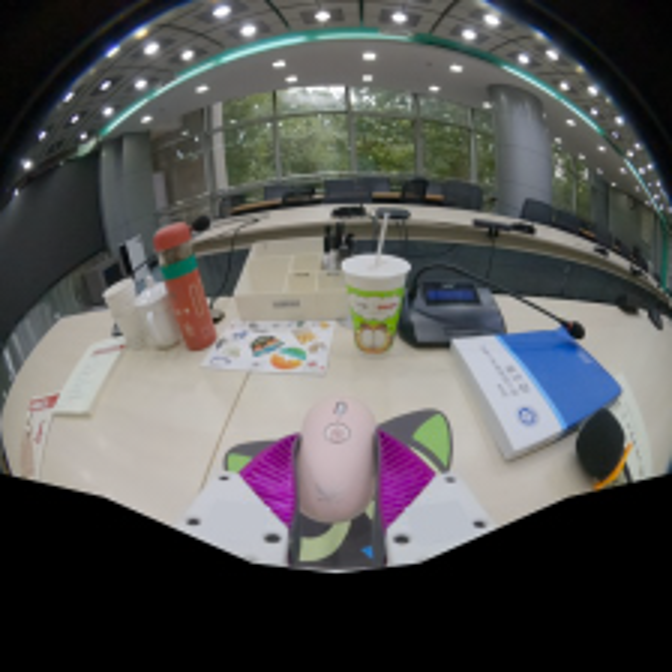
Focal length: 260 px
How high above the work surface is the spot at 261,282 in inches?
2.3
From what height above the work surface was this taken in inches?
9.9
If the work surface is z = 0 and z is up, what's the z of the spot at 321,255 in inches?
3.6
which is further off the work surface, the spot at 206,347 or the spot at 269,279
spot at 269,279
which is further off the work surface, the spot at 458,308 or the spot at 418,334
spot at 458,308
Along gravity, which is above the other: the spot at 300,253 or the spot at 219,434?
spot at 300,253
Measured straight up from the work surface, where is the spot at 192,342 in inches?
0.7
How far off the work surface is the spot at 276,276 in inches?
2.5
